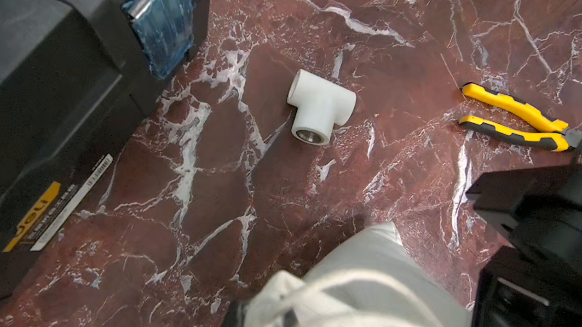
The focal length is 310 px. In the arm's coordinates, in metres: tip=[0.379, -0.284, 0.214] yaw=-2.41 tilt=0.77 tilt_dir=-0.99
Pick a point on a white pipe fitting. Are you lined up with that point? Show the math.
White pipe fitting: at (320, 106)
Spot straight below the gripper: (258, 312)
Error right in the image ~ 0.085 m
Error up in the image ~ 0.132 m
Image right, in the arm's axes = (cos(yaw), sin(yaw)) = (cos(-2.41), sin(-2.41)) = (-0.744, -0.668)
Image up, in the arm's axes = (-sin(yaw), cos(yaw)) = (0.668, -0.744)
Move = error right * image right + error up * image up = 0.085 * (-0.744, -0.668) + 0.132 * (0.668, -0.744) = (0.025, -0.155) m
New position = tip + move = (0.379, -0.284) + (0.025, -0.155) = (0.404, -0.439) m
Length of the move = sqrt(0.025**2 + (-0.155)**2) = 0.157 m
Lined up (within 0.02 m)? 0.157 >= 0.02, so no
